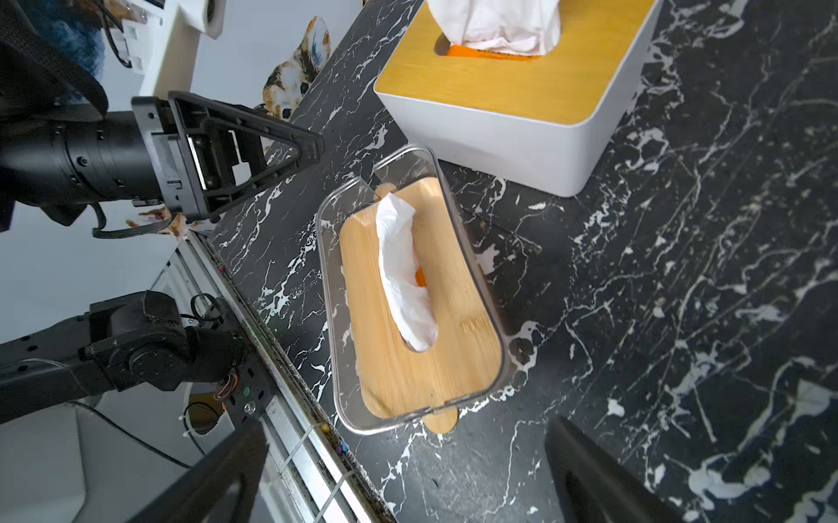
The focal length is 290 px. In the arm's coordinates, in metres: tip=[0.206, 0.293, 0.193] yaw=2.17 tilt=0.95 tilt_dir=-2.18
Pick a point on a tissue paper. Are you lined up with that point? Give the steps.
Tissue paper: pixel (408, 300)
Spot straight below the gripper: (504, 413)
Offset right in the picture: about -0.038 m
Offset up in the picture: about 0.066 m
Picture right, in the arm's axes = (cos(yaw), sin(yaw)) = (cos(2.17), sin(2.17)) = (-0.564, 0.826)
Picture up, in the arm's axes = (-sin(yaw), cos(yaw)) = (-0.826, -0.564)
Move = offset right * picture right + offset up * picture up = -0.038 * (-0.564, 0.826) + 0.066 * (-0.826, -0.564) = (-0.033, -0.069) m
New position = tip + move = (0.206, 0.293) + (-0.033, -0.069) = (0.173, 0.224) m
Length of the move = sqrt((-0.033)^2 + (-0.069)^2) = 0.076 m
Lined up (within 0.02 m)? 0.076 >= 0.02, so no
